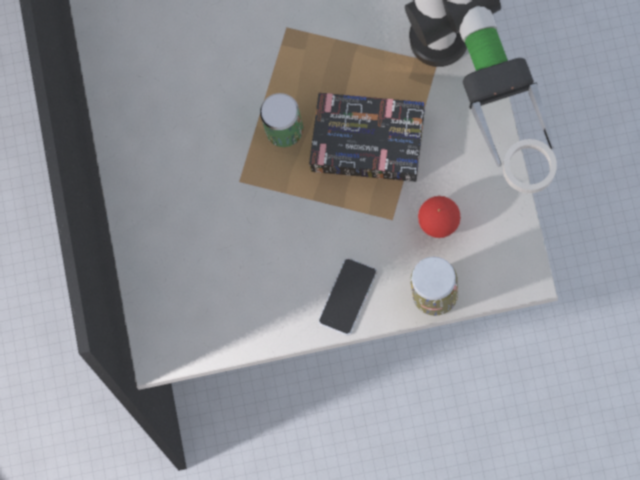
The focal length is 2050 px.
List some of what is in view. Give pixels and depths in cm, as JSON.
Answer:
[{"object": "phone", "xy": [347, 296], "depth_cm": 387.0}]

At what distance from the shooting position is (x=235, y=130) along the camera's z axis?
398.9cm

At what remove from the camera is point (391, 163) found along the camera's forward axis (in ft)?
12.76

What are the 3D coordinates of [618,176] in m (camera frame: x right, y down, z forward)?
(0.693, -0.147, 4.762)

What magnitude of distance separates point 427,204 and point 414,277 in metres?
0.17

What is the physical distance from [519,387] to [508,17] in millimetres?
900

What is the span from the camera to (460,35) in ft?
13.02

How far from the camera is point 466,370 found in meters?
4.66

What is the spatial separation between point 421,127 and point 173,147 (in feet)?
1.59

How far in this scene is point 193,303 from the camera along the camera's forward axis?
3.90 meters

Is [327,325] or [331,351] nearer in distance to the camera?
[327,325]

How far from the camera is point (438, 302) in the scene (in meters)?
3.75

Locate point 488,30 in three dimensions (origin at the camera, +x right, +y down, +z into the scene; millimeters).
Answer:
(311, -387, 3791)

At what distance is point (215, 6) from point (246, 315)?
2.086ft

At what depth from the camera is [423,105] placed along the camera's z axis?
3916 millimetres

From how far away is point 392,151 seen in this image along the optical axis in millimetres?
3895

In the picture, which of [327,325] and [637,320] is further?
[637,320]
